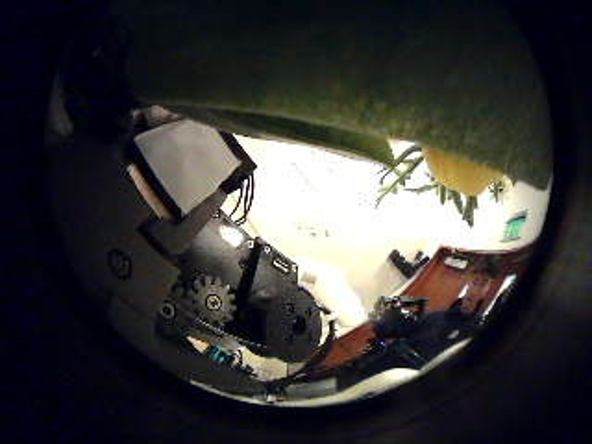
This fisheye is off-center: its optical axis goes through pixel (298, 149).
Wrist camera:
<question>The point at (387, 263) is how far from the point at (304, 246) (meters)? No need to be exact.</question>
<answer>~0.79m</answer>
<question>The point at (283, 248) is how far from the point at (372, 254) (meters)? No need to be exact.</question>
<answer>~0.78m</answer>
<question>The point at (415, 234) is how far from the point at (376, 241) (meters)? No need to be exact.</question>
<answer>~0.43m</answer>
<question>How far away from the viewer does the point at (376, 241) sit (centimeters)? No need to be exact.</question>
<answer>~99cm</answer>
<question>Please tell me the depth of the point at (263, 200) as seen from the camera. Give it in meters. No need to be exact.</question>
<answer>~1.23m</answer>
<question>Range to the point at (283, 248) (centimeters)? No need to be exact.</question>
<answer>~105cm</answer>
